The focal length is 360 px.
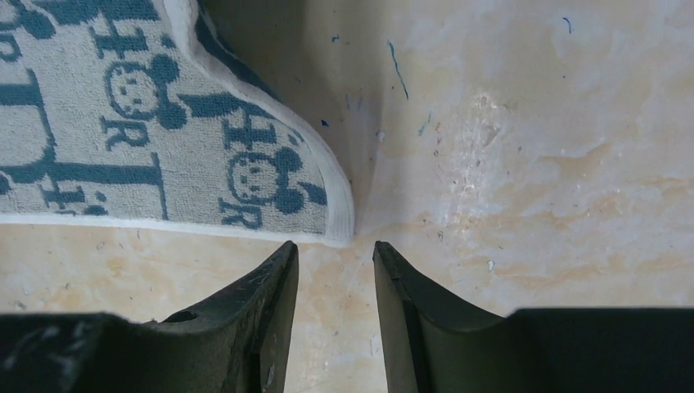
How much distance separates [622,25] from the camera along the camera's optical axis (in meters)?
0.13

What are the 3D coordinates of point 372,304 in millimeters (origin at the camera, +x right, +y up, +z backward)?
(14, -57, -191)

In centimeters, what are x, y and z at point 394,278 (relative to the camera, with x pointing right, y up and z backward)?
(1.3, -2.3, -10.0)

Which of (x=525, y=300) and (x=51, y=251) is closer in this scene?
(x=525, y=300)

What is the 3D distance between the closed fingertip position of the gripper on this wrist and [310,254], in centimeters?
4.0

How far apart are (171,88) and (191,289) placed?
0.364ft

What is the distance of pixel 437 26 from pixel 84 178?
189 millimetres

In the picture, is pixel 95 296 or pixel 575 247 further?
pixel 95 296

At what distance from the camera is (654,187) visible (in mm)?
152

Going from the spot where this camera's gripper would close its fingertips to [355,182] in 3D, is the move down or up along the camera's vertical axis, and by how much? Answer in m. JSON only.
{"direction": "up", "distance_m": 0.028}

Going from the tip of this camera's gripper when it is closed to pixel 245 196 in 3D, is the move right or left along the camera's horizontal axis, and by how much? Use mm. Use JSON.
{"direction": "left", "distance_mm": 46}

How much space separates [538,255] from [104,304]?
9.80 inches

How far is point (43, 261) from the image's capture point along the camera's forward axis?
0.21 metres

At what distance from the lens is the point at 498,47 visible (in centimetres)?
14.0

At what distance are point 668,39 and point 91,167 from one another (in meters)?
0.26

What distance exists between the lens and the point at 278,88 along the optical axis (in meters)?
0.16

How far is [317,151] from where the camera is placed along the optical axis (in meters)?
0.15

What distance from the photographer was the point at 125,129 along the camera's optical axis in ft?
0.56

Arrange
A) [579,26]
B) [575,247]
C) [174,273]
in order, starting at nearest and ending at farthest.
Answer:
1. [579,26]
2. [575,247]
3. [174,273]

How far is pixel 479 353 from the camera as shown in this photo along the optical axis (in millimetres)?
44

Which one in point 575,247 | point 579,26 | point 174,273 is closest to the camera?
point 579,26

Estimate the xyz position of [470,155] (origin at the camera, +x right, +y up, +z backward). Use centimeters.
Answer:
(5.4, 1.9, -15.7)

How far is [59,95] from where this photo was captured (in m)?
0.17

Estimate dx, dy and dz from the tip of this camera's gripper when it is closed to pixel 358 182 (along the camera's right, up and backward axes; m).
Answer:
(0.009, 0.028, -0.018)

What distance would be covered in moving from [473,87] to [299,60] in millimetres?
74

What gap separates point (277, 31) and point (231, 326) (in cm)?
12.6

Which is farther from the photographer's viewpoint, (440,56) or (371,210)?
(371,210)
